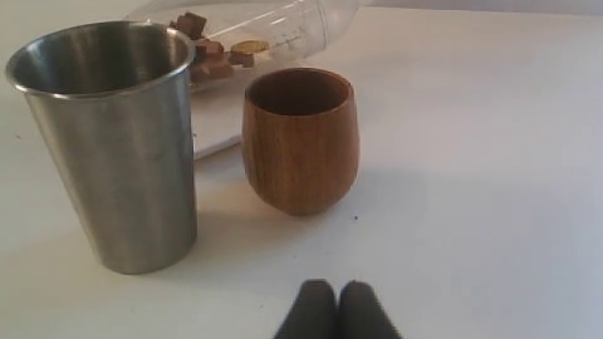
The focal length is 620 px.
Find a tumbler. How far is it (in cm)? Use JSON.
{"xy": [118, 148], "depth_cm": 29.3}
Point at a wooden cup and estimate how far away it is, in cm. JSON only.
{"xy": [302, 143], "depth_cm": 34.9}
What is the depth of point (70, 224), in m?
0.39
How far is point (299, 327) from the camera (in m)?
0.10
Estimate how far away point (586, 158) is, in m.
0.45
